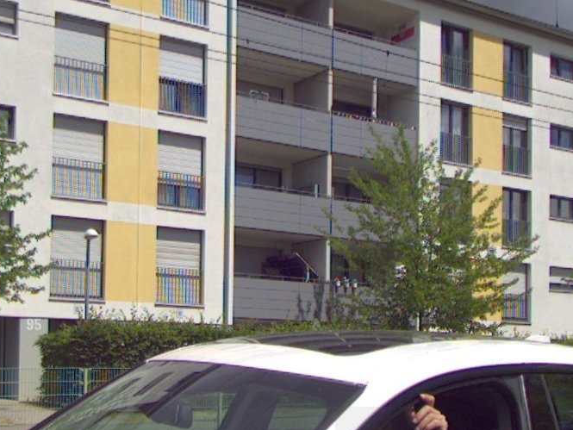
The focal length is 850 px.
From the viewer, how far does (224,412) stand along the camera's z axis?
3266mm

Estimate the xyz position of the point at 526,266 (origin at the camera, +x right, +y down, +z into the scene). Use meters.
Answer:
(9.18, 2.02, 34.29)

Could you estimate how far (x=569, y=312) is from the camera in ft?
116

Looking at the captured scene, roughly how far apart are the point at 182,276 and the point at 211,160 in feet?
11.7

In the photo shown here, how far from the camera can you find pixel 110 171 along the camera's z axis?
79.3 ft

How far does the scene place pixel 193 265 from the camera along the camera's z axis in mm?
25619

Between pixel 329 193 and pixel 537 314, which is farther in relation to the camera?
pixel 537 314

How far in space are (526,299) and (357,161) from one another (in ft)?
28.6

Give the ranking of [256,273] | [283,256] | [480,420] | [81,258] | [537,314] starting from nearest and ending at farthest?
[480,420] → [81,258] → [256,273] → [283,256] → [537,314]

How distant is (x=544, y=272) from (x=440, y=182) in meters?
10.4

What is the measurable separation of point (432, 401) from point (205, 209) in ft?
77.6

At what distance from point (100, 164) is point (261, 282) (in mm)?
6296

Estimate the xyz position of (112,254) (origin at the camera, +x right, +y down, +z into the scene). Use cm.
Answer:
(-498, 106, 2390)

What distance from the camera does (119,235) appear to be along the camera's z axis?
2407cm

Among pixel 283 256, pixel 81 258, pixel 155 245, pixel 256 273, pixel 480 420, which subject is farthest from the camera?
pixel 283 256

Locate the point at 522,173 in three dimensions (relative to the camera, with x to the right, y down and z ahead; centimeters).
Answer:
(902, -142, 3468)

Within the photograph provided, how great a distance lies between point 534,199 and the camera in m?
34.9

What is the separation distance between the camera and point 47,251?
2299 cm

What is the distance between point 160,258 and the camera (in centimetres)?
2506

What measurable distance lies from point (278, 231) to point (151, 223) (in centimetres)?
561

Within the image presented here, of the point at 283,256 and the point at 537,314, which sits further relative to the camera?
the point at 537,314

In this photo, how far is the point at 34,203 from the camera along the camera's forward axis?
22662mm
